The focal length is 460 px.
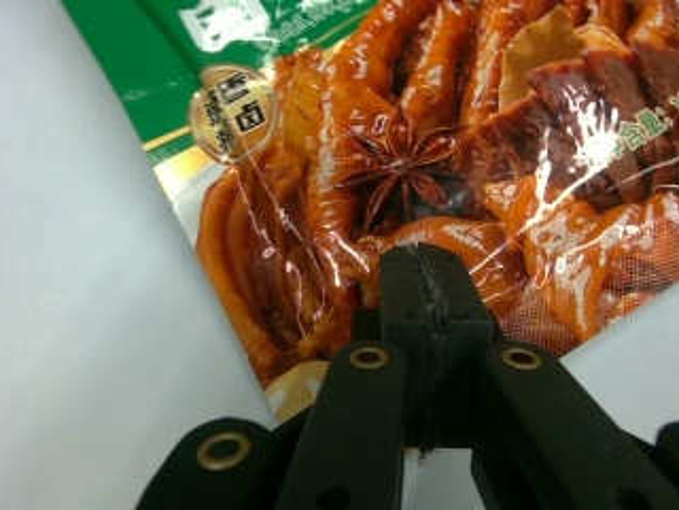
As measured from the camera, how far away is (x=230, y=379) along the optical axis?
113 millimetres

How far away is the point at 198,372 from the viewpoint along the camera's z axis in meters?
0.114

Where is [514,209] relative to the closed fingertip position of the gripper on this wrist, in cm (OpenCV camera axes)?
(2.4, -1.9, -0.3)

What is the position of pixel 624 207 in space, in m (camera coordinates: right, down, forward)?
(0.069, -0.012, 0.106)

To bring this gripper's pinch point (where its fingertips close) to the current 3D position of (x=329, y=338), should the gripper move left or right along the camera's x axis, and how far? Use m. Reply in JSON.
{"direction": "left", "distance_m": 0.021}

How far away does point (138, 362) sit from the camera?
11.7 centimetres

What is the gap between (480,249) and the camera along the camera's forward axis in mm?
107

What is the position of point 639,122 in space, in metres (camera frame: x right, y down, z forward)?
(0.077, -0.034, 0.111)

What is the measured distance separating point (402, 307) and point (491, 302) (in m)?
0.027

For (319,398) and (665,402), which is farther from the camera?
(665,402)

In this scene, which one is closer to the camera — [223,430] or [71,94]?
[223,430]

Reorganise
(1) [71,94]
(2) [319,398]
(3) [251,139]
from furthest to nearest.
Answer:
(1) [71,94] > (3) [251,139] > (2) [319,398]

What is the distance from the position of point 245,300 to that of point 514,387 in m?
0.072

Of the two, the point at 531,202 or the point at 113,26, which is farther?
the point at 113,26

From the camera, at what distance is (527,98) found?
11.5cm

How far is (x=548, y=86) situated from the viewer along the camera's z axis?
4.54 inches

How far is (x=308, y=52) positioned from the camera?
0.420 ft

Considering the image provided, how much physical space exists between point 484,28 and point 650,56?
1.79 inches

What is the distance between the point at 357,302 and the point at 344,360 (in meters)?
0.031

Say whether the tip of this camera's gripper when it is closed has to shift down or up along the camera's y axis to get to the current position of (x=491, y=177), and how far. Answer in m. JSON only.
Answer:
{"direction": "up", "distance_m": 0.027}

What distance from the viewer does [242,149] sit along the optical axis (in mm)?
122

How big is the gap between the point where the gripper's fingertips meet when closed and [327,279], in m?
0.021

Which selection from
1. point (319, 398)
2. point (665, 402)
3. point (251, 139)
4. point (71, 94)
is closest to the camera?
point (319, 398)

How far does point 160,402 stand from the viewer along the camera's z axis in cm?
11.3

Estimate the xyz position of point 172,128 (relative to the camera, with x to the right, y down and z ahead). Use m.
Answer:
(-0.044, -0.034, 0.127)

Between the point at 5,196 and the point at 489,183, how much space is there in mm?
134

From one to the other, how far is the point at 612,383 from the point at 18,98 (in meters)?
0.186
